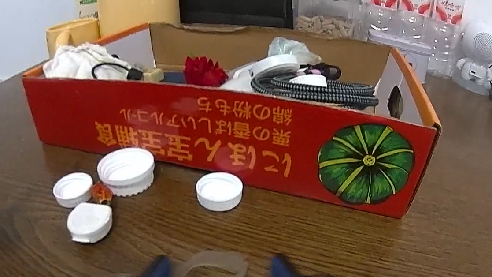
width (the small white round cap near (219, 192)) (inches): 1
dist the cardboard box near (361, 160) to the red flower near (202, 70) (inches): 7
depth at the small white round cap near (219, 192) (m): 0.21
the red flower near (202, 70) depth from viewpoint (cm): 29
